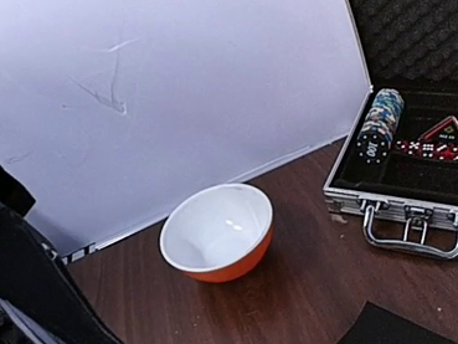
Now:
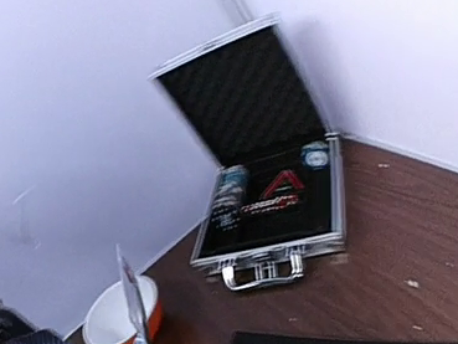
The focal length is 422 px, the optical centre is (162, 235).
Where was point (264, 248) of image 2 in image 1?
[421, 203]
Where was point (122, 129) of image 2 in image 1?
[269, 0]
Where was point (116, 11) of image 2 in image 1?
out of view
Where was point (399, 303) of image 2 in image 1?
out of view
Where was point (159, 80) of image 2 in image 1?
out of view
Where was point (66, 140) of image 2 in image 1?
out of view
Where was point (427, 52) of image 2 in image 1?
out of view
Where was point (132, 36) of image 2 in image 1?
out of view
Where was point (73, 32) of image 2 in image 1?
out of view
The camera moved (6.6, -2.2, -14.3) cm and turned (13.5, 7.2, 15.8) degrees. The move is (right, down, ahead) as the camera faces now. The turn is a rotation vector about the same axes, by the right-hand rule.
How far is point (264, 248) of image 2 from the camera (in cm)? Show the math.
Match in image 1: (421, 203)
Lens distortion: too large to triangulate
Depth ≈ 51.3 cm
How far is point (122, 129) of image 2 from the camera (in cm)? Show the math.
Match in image 1: (269, 0)
Lens distortion: too large to triangulate
Depth ≈ 65.8 cm
